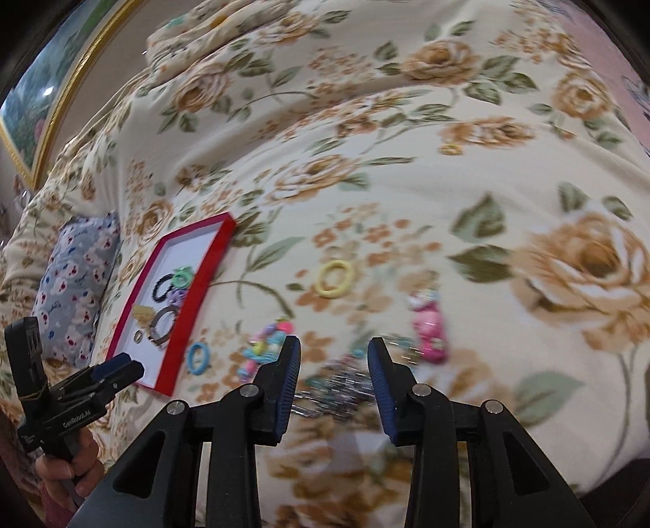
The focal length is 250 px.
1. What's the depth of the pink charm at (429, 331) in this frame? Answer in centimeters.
about 15.0 centimeters
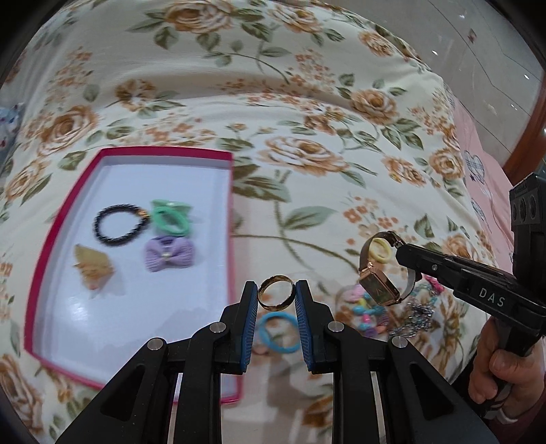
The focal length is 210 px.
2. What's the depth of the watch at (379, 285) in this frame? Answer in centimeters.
about 13.9 centimeters
